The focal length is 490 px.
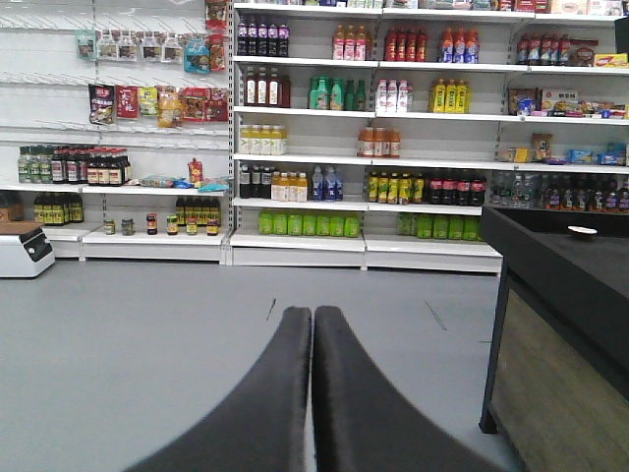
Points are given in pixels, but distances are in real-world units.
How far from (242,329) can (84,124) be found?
1.928 m

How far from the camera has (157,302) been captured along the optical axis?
2.467m

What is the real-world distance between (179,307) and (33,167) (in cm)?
149.6

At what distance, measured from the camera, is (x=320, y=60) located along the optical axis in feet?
9.539

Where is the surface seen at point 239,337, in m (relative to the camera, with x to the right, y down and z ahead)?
(-0.317, 0.508, 2.129)

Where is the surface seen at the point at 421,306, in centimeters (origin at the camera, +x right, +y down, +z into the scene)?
(57.6, 44.8, 257.2)

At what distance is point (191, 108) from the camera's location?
3.197 meters

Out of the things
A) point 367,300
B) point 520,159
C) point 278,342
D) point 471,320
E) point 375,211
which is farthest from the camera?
point 375,211

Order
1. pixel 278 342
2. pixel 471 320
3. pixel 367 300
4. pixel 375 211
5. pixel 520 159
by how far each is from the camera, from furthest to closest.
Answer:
pixel 375 211 > pixel 520 159 > pixel 367 300 > pixel 471 320 > pixel 278 342

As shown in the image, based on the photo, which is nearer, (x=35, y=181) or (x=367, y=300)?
(x=367, y=300)

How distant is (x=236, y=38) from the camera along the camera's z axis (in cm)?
307.3

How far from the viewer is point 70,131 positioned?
3.249 m

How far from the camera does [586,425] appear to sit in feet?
3.327

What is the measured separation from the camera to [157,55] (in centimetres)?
314.3

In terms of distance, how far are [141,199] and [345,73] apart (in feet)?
5.287

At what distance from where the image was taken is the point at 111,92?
316.0cm

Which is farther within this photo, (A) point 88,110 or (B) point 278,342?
(A) point 88,110

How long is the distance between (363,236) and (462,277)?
2.280ft

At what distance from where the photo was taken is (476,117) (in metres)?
2.928

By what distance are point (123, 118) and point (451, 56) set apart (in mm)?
2116

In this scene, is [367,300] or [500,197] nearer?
[367,300]

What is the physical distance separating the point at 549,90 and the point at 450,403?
2277 millimetres

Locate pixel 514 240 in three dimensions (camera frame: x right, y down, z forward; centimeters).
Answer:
(52.3, 4.9, 126.4)
